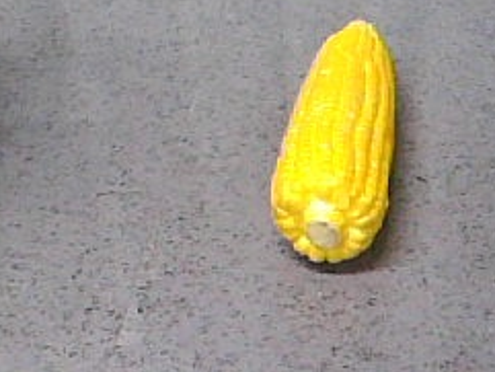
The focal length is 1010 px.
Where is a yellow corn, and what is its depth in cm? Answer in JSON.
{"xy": [333, 167], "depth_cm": 42.3}
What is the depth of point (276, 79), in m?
0.568
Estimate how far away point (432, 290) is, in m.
0.426
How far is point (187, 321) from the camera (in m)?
0.419
